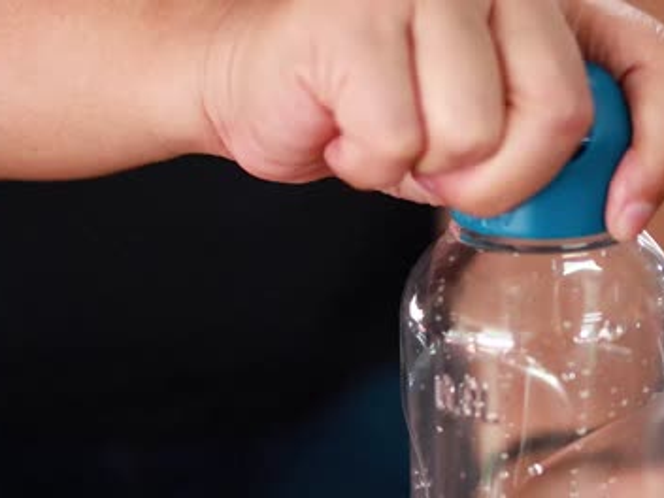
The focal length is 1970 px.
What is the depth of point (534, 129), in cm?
45.9
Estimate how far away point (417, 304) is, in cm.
64.1
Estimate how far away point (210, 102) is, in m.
0.510
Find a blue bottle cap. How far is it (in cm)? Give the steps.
Location: (574, 178)
Edge pixels: (523, 238), (627, 106)
Size in pixels = sqrt((627 - 523)^2 + (238 - 106)^2) = 168 px
Real size: about 4.2 cm
Depth = focal length * real size / size in pixels = 1970 * 4.2 / 168 = 49.2 cm
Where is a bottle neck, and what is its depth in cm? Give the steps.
Location: (529, 244)
Edge pixels: (449, 232), (614, 244)
Size in pixels = sqrt((614 - 449)^2 + (244 - 232)^2) = 165 px
Real size: about 4.6 cm
Depth = focal length * real size / size in pixels = 1970 * 4.6 / 165 = 54.9 cm
